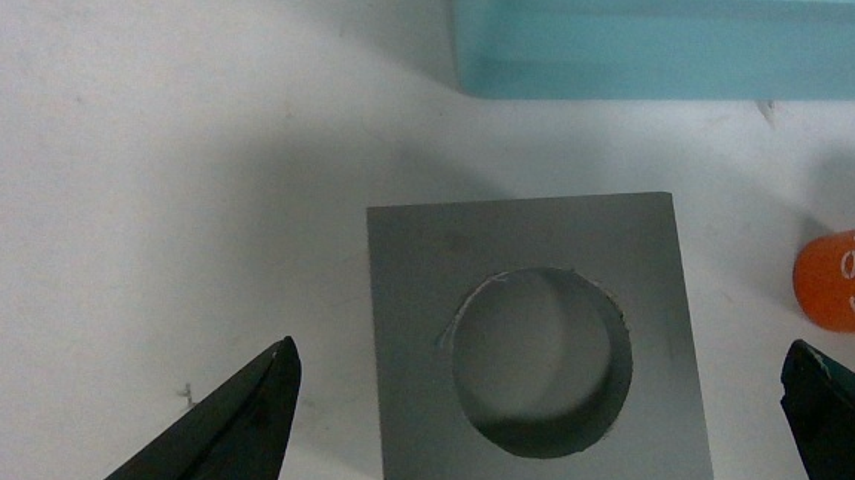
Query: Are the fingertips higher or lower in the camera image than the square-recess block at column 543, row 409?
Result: higher
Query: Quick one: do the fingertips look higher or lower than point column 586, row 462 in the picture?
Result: higher
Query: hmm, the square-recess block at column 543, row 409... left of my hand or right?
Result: right
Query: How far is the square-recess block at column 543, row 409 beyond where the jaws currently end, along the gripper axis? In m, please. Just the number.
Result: 0.041
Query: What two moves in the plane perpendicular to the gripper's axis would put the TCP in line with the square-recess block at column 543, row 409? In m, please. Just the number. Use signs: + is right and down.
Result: 0.010, 0.060
